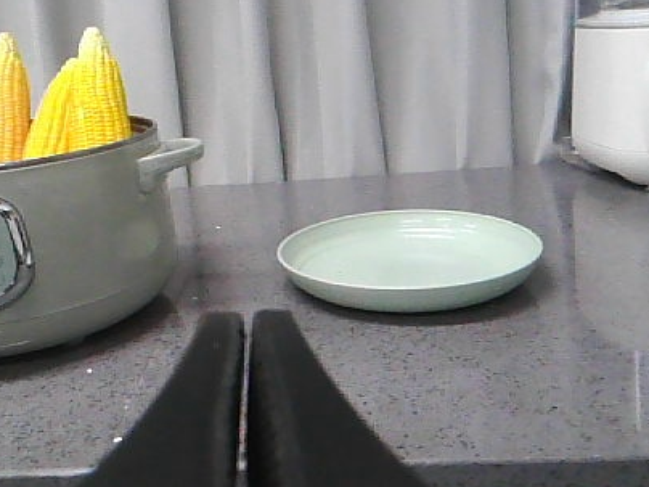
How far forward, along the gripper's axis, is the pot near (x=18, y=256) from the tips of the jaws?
approx. 33.9 cm
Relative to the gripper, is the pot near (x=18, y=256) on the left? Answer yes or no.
yes
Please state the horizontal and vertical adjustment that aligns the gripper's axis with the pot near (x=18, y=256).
left: 13.7 cm, down: 15.5 cm
